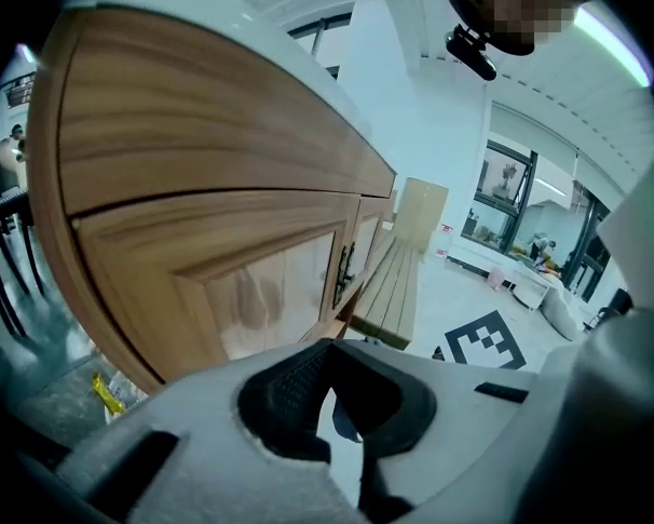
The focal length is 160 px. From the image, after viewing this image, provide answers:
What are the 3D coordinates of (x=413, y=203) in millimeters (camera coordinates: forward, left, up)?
(2016, -1198, 804)

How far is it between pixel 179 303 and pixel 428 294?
1.47m

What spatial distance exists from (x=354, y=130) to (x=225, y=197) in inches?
6.22

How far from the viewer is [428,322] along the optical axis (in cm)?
91.7

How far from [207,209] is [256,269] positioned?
6.4 centimetres

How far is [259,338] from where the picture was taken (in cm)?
15.7

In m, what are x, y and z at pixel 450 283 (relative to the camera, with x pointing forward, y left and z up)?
(1.459, -1.291, -0.230)

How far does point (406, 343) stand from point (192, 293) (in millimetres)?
875

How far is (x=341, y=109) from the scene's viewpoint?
11.5 centimetres

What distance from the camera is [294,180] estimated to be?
11.0 cm

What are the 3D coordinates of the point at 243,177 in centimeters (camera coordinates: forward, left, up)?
(7.6, 4.5, 4.5)

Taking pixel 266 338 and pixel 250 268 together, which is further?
pixel 266 338

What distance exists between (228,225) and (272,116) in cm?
6.7

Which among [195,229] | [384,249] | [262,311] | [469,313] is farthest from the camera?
[384,249]

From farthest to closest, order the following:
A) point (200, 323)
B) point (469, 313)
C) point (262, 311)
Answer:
point (469, 313) → point (262, 311) → point (200, 323)

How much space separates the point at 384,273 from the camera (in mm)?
1230

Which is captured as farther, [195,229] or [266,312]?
[266,312]

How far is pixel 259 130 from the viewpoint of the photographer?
69 mm

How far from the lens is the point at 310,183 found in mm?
126

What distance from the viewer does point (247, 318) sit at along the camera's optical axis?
13.2cm

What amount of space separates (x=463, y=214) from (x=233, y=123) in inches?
106.56

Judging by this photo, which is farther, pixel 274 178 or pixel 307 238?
pixel 307 238

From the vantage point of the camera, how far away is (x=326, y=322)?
0.33m
